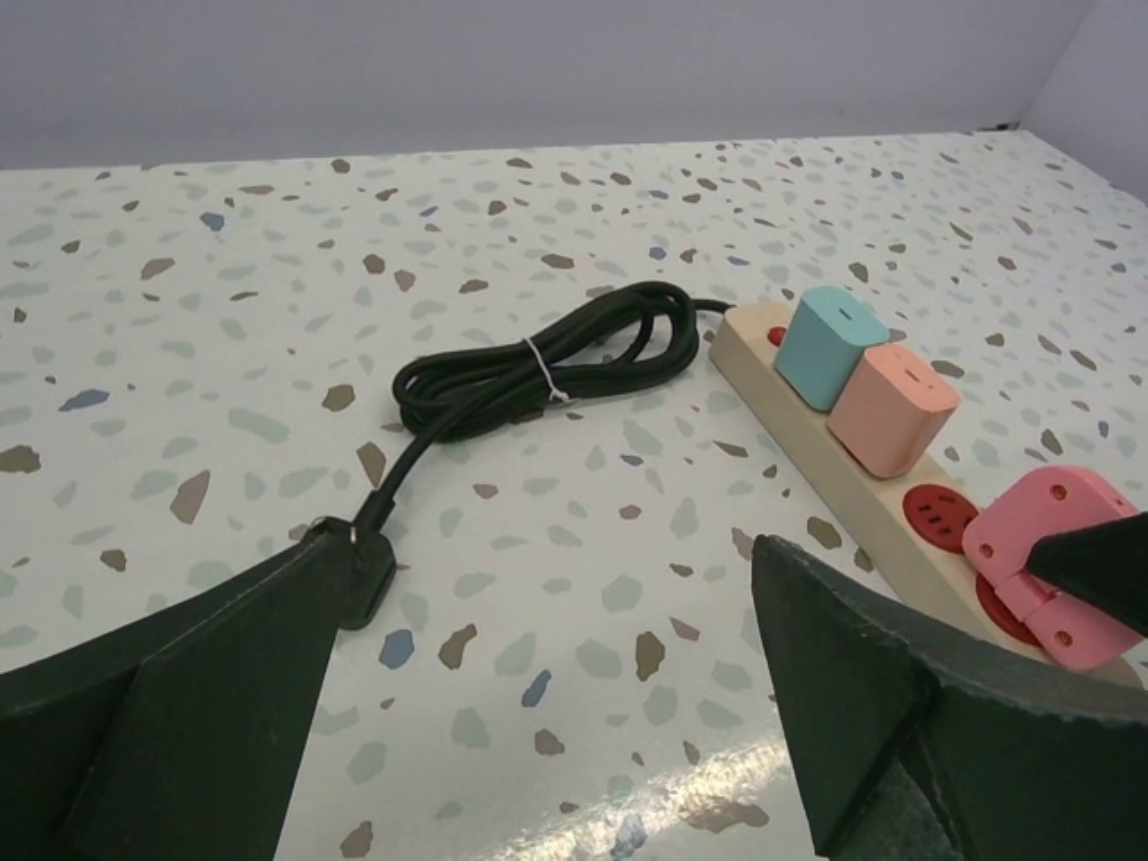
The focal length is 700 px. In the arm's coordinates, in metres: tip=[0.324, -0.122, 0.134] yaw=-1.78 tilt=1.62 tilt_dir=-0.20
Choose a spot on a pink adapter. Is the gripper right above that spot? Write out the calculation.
Pink adapter: at (1053, 501)
Spot straight below the gripper: (511, 764)
Error right in the image: about 0.188 m
Error up in the image: about 0.072 m
Image right, in the arm's axes = (cos(yaw), sin(yaw)) = (cos(-1.78), sin(-1.78)) = (-0.208, -0.978)
Image up, in the arm's axes = (-sin(yaw), cos(yaw)) = (0.978, -0.208)
Move = error right * image right + error up * image up = 0.188 * (-0.208, -0.978) + 0.072 * (0.978, -0.208) = (0.031, -0.199) m
Goal = tip + move = (0.324, -0.122) + (0.031, -0.199) = (0.355, -0.321) m
Distance to move = sqrt(0.031^2 + (-0.199)^2) = 0.201 m
Lined up (within 0.02 m)? 0.201 >= 0.02, so no
